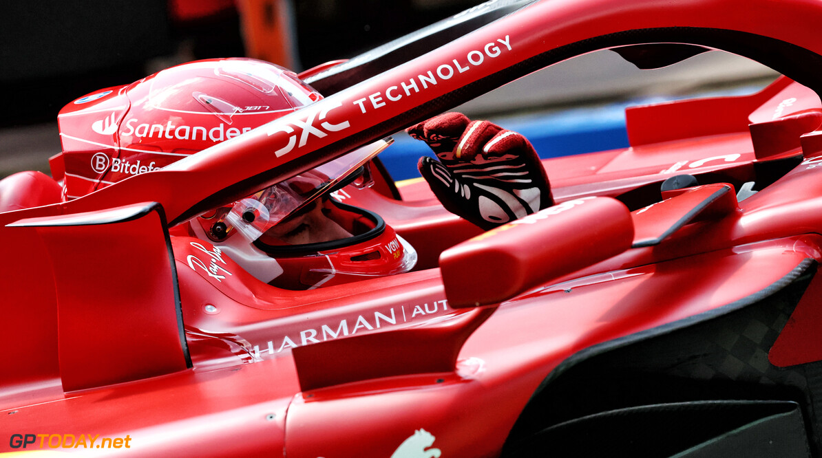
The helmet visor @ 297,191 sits 100 cm from the camera.
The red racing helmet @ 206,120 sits 96 cm from the camera.
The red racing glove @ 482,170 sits 102 cm from the camera.
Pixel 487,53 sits 83 cm from the camera.
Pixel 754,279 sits 74 cm from the camera.
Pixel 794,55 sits 85 cm from the camera.
